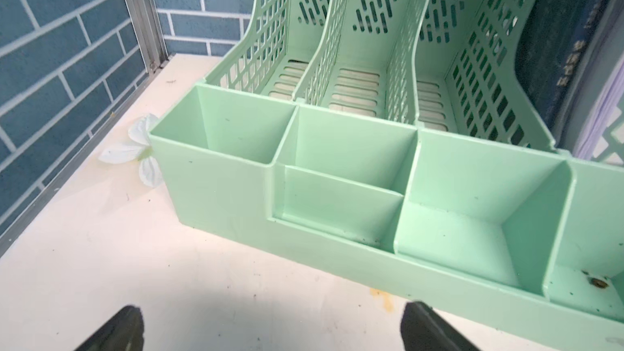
Prompt: Does the mint-green file rack @ 356,166 lie closer than 32 cm to the tips of the claw? Write 1 for yes and 0 for no.
Response: 1

